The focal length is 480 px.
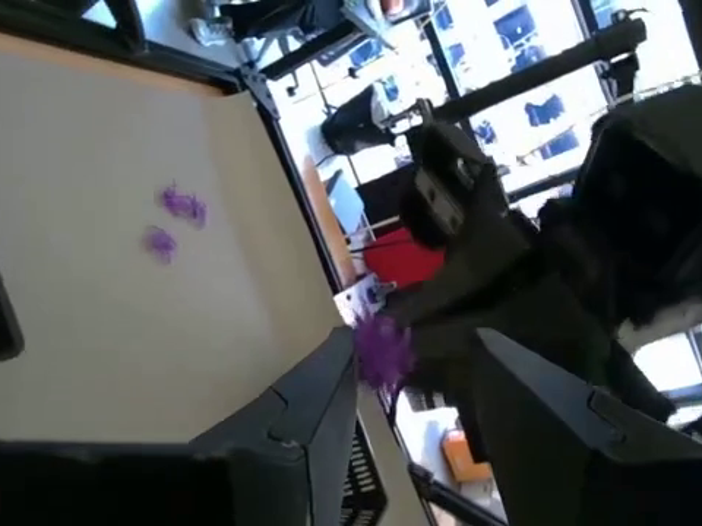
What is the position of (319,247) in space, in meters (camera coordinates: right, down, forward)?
(-0.040, -0.020, 0.615)

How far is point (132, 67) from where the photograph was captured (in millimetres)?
416

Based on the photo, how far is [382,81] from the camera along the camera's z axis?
10.494 feet

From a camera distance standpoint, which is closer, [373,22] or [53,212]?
[53,212]

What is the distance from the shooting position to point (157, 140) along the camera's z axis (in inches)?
16.36

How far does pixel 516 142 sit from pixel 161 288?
120.28 inches

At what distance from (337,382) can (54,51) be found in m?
0.388

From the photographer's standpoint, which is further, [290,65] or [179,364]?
[290,65]

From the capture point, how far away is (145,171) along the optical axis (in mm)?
391

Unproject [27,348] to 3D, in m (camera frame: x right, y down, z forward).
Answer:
(-0.182, 0.048, 0.265)

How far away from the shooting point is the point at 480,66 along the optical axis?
3025 mm

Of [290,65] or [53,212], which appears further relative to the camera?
[290,65]

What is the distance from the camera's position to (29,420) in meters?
0.254

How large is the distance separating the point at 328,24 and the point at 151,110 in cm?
185.6

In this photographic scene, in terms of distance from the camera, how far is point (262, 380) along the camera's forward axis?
437 millimetres

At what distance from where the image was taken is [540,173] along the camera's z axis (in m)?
3.054

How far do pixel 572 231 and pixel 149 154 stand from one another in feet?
1.146
